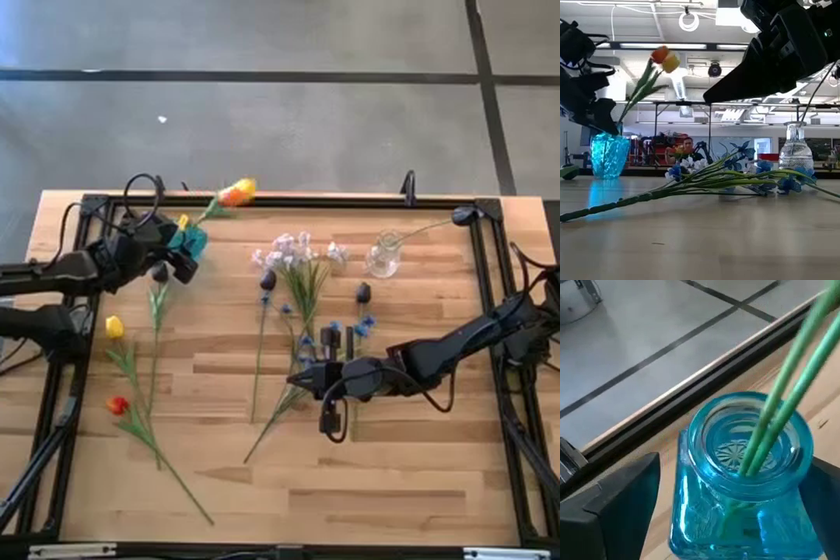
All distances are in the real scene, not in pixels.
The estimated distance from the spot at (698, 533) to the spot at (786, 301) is 89.5 inches.
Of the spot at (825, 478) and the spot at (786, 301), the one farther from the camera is the spot at (786, 301).
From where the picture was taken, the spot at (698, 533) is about 3.8 inches away.
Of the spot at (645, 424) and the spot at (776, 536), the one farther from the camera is the spot at (645, 424).
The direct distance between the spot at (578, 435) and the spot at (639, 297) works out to 67.6 inches.
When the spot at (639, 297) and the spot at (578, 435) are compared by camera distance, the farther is the spot at (639, 297).
